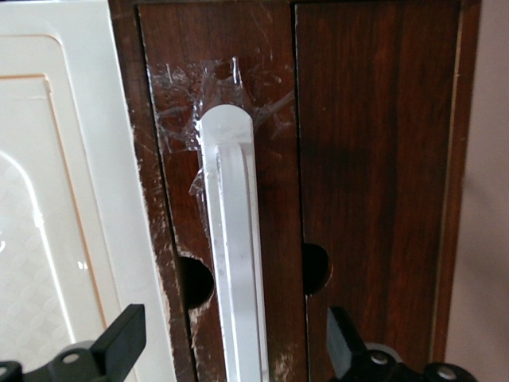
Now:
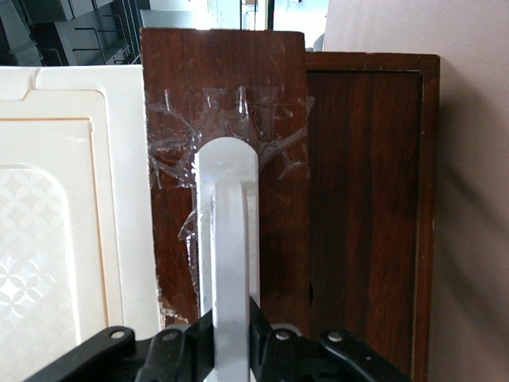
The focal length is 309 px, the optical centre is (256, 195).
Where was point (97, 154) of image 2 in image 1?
[62, 122]
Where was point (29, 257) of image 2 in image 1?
out of view
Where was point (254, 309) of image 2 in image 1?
on the gripper
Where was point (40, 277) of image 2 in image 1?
[15, 274]
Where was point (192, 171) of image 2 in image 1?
[197, 136]
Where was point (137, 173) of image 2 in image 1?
[116, 143]
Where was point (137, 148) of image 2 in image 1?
[112, 111]
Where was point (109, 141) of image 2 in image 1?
[75, 104]
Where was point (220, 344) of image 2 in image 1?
moved
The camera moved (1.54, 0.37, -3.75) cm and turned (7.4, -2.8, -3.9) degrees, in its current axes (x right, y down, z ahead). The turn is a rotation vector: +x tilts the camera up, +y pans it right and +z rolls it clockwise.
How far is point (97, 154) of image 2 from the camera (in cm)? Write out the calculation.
In image 1: (62, 122)
Lens distortion: small
Corrected for the turn = (62, 122) rotated by (-7.4, 2.8, 3.9) degrees = (90, 153)
Shift in x = 90 − 97 = -7 px, too small to triangulate
Depth ≈ 22.3 cm
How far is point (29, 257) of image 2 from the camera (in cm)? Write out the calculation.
In image 1: out of view, so can't triangulate
Depth ≈ 23.7 cm
